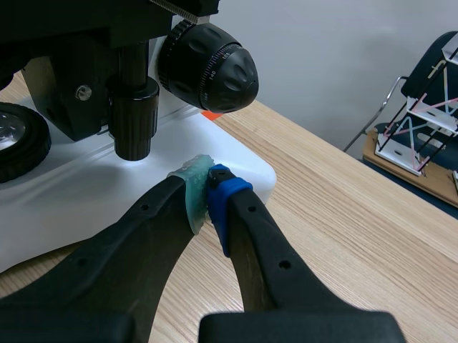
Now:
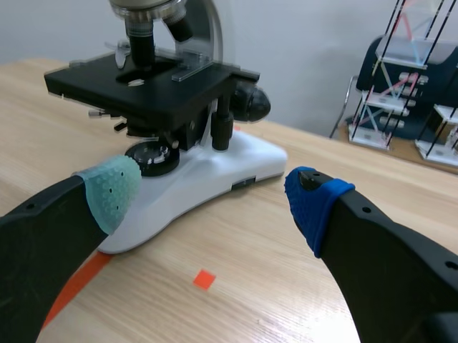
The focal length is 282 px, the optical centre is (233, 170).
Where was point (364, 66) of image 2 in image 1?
[421, 64]
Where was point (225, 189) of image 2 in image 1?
hidden
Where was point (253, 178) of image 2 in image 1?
hidden
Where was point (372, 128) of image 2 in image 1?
[407, 145]
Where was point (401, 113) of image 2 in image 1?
[452, 135]
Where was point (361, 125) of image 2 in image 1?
[394, 138]
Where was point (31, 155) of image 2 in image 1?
out of view
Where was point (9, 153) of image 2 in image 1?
out of view
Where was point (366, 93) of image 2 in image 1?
[412, 100]
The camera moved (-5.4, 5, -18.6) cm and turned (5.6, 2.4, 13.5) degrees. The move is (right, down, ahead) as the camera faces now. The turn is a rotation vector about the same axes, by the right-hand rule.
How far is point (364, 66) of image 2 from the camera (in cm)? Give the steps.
In image 1: (421, 64)
Lens distortion: small
Without the rotation = (421, 64) rotated by (-5.6, -2.4, -13.5) degrees = (373, 60)
Disparity in x = 373 - 364 = 9 px, too small to triangulate
Depth by eye ≈ 109.2 cm
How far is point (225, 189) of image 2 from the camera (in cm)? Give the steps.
In image 1: hidden, so can't triangulate
Depth by eye ≈ 39.8 cm
